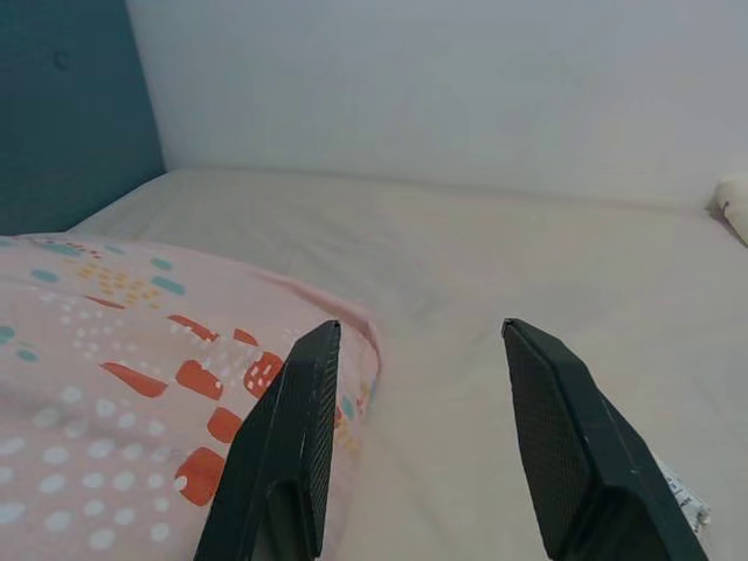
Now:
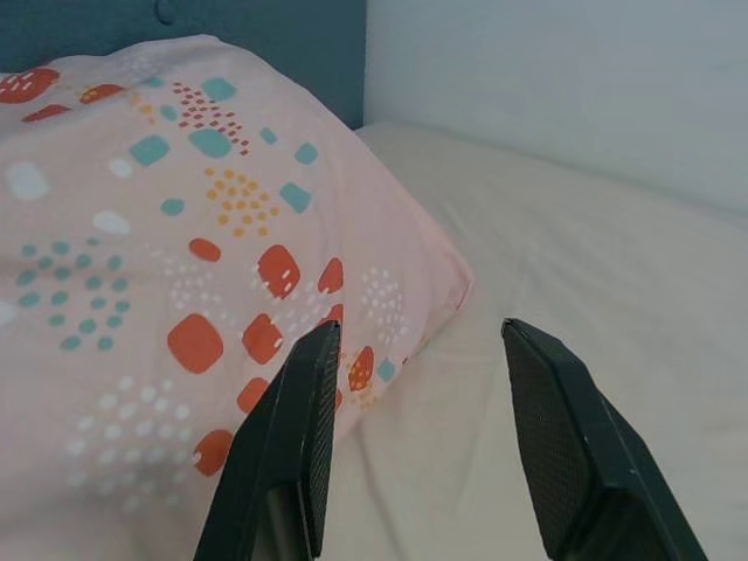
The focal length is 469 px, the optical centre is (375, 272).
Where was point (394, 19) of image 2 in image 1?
[177, 85]
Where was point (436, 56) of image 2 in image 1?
[218, 110]
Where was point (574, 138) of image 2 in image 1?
[338, 156]
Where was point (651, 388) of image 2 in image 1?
[384, 300]
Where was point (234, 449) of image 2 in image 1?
on the gripper
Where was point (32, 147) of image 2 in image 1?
out of view
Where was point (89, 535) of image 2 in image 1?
out of view
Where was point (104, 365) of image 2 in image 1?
out of view
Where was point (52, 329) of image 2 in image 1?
out of view
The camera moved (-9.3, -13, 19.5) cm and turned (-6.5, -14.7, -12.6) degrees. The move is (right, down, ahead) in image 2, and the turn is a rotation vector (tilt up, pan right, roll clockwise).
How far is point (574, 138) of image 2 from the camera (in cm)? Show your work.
In image 1: (338, 156)
Lens distortion: small
Without the rotation = (338, 156) rotated by (6.5, 14.7, 12.6) degrees = (493, 103)
Parallax in x = 493 - 574 = -81 px
Pixels from centre = 493 - 375 = 118 px
Depth = (focal length * move right - pixels from centre * move ahead) / parallax = (469 * (-9.3) - 118 * 19.5) / (-81) = (-4361.7 - 2301) / (-81) = -6662.7 / (-81) = 82.3 cm
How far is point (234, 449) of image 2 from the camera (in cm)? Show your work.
In image 1: it moves with the camera, so can't triangulate
Depth by eye ~ 7.2 cm
